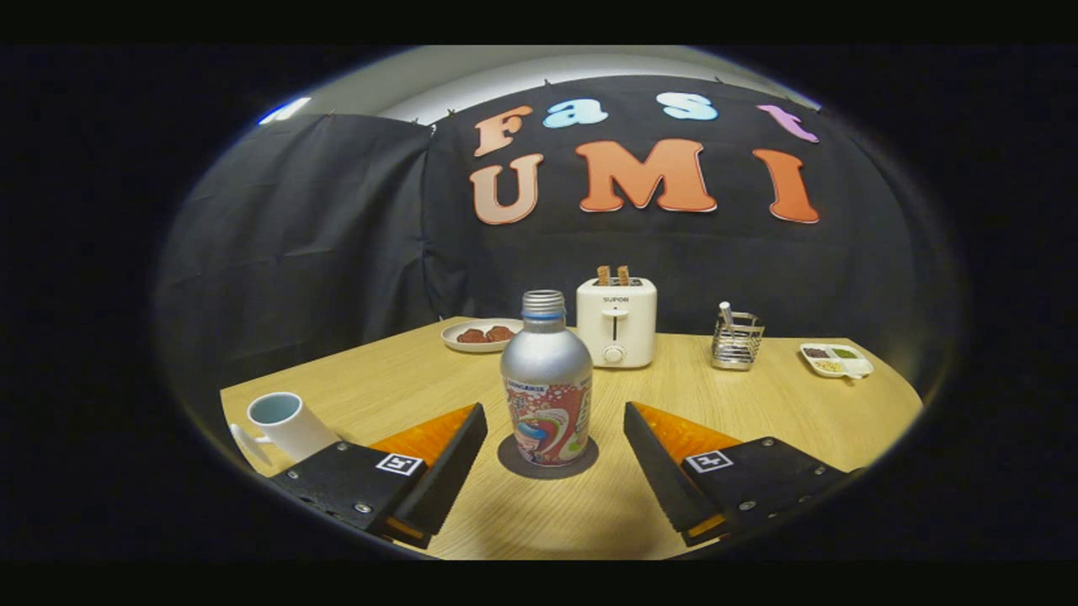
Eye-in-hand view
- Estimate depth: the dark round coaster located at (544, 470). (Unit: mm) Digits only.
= 214
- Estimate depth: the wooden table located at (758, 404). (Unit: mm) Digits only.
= 271
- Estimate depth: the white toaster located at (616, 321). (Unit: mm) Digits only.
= 423
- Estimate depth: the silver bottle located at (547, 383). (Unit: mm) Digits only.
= 188
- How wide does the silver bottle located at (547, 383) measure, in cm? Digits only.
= 6.7
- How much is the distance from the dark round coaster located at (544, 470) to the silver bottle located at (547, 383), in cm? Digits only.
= 11.2
